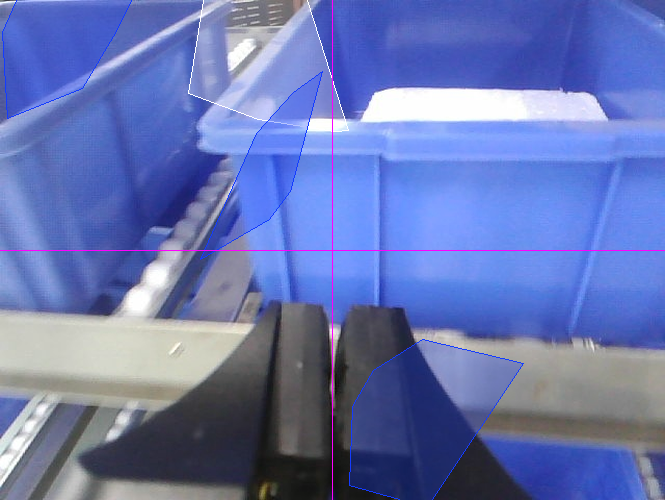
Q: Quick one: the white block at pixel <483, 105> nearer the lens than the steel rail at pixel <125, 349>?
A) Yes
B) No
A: B) No
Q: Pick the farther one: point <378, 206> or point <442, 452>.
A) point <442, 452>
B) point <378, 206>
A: B) point <378, 206>
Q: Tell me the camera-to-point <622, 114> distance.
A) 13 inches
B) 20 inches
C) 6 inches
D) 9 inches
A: B) 20 inches
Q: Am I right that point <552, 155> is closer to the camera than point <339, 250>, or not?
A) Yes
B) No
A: A) Yes
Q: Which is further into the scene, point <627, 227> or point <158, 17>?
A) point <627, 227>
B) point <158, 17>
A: B) point <158, 17>
